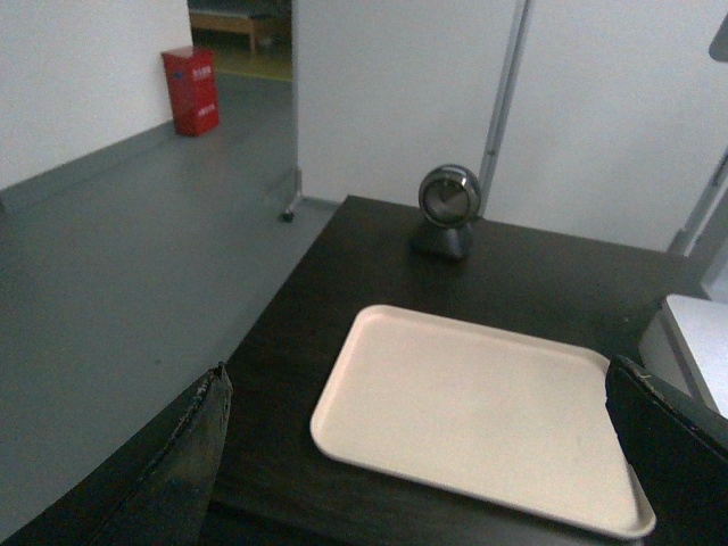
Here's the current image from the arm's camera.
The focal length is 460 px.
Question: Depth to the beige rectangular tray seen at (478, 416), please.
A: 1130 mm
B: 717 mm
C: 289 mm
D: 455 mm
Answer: D

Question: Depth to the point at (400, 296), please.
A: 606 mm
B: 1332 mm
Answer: A

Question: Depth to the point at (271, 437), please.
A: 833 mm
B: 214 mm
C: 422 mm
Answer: C

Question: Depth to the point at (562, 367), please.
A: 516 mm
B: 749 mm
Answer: A

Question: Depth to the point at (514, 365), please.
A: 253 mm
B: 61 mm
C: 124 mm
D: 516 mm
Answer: D

